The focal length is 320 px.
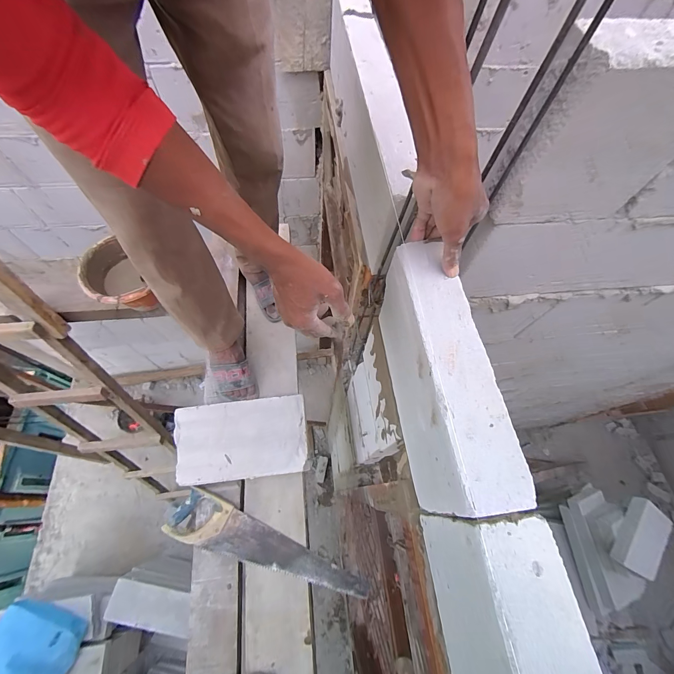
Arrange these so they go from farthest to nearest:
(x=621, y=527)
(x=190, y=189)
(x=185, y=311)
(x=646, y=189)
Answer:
(x=621, y=527), (x=185, y=311), (x=646, y=189), (x=190, y=189)

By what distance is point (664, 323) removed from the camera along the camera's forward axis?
36.21 inches

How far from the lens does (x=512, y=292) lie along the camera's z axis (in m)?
0.65

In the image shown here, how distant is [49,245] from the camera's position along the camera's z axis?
1.57 meters

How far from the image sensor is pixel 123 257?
1.09 metres

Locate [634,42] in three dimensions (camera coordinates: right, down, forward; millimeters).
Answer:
(273, -270, 295)

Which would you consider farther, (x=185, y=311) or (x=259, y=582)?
(x=259, y=582)

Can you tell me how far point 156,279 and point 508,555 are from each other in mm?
653

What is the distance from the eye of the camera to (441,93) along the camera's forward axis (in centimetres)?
30.4

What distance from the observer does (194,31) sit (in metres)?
0.46

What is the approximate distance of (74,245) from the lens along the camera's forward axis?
5.044 ft

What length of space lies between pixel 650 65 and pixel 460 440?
389 mm

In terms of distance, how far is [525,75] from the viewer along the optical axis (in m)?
1.05

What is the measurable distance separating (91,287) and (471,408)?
3.729 feet

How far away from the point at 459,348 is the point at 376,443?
41.8cm

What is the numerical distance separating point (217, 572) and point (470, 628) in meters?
0.69

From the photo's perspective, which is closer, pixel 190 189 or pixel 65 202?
pixel 190 189

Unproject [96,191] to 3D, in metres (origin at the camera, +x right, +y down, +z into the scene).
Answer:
(-0.346, -0.209, 0.462)

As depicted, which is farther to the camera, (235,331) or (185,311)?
(235,331)

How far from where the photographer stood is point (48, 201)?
1391 mm

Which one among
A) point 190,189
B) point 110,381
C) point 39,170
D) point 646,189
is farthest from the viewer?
point 110,381

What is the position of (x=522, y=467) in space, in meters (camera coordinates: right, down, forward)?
(0.192, 0.135, 0.333)

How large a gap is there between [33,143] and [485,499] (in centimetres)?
169.0
